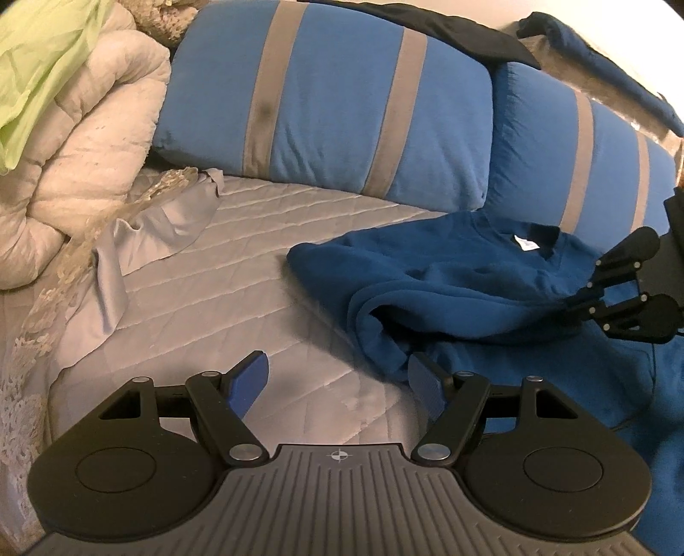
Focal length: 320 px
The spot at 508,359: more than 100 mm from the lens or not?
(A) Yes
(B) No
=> (A)
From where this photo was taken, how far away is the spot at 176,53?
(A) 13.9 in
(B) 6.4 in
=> (A)
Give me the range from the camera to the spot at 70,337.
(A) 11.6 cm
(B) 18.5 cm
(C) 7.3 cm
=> (B)
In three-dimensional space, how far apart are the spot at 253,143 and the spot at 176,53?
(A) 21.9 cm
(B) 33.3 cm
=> (A)
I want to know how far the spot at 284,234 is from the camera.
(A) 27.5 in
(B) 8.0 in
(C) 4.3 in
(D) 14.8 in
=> (D)
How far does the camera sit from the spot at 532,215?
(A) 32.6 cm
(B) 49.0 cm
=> (B)
